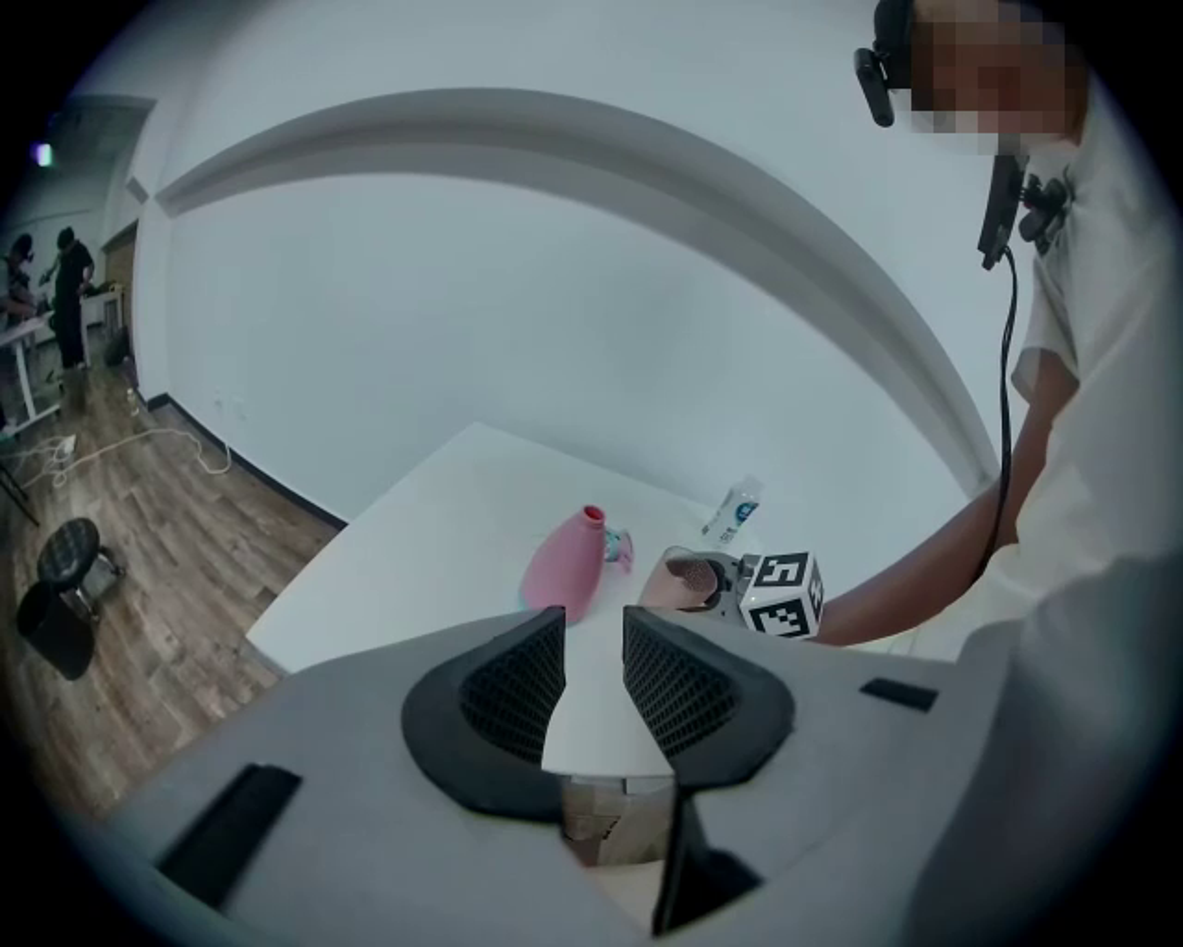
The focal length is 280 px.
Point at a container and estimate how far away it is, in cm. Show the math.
Location: (564, 561)
Edge pixels: (540, 547), (601, 573)
Size in pixels = sqrt((601 - 540)^2 + (573 - 547)^2) = 66 px
Real size: about 6.8 cm
Distance = focal length * real size / size in pixels = 280 * 6.8 / 66 = 28.8 cm
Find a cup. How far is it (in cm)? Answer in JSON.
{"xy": [688, 581], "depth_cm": 32.6}
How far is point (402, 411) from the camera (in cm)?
72.1
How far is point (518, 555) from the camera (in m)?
0.37
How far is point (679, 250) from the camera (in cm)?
51.5
